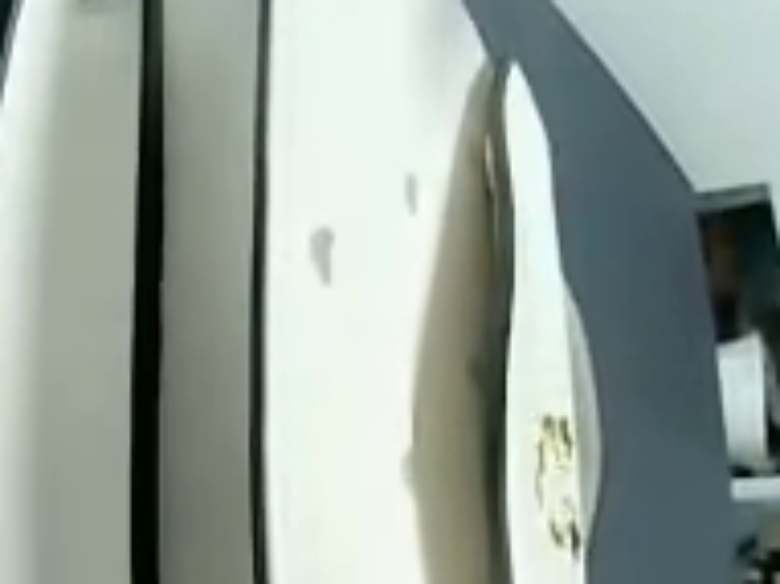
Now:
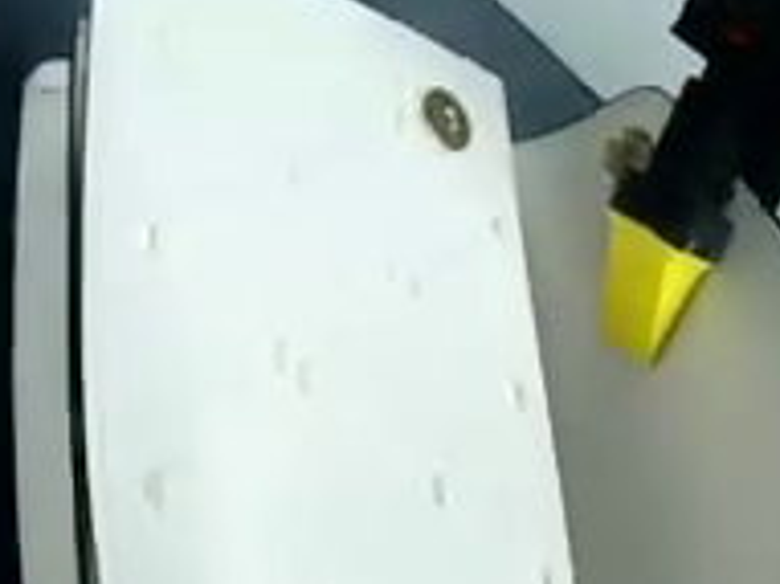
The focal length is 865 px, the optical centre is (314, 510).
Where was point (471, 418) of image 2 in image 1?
moved
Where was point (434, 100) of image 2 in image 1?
moved
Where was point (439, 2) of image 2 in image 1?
[522, 23]
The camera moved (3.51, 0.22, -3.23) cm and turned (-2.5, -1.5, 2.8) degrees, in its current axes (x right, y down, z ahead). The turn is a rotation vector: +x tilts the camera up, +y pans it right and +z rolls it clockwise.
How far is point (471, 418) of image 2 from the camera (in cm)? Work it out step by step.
Same point in image 1: it moved, so can't triangulate
Estimated depth ≈ 19.5 cm
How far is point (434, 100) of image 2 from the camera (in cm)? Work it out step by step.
Same point in image 1: it moved, so can't triangulate
Estimated depth ≈ 20.3 cm
